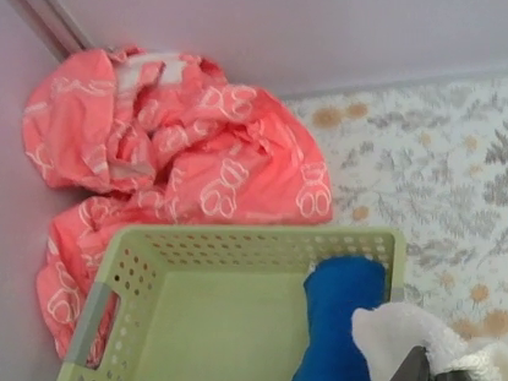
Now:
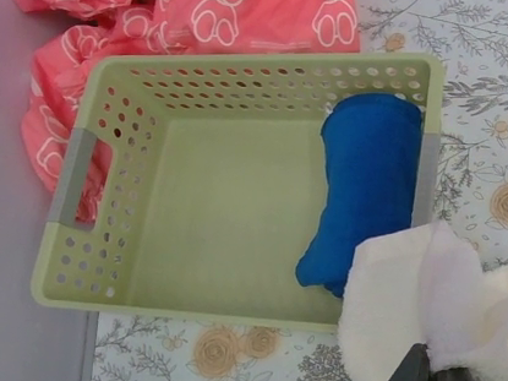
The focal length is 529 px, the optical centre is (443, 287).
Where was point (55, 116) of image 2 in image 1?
[67, 271]
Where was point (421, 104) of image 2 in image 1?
[386, 263]
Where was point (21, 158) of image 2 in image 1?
[31, 306]
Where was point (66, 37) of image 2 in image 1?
[83, 206]
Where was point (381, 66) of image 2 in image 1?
[355, 236]
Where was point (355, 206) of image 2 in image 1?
[334, 345]
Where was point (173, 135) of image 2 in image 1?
[169, 285]
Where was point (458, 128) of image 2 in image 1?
[414, 279]
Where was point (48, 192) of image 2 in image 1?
[52, 336]
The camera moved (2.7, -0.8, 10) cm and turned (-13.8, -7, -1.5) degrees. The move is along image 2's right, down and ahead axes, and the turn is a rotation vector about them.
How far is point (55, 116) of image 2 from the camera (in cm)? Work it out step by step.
In image 1: (67, 271)
Lens distortion: too large to triangulate
Depth ≈ 47.1 cm
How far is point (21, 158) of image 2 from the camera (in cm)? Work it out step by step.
In image 1: (31, 306)
Lens distortion: too large to triangulate
Depth ≈ 46.3 cm
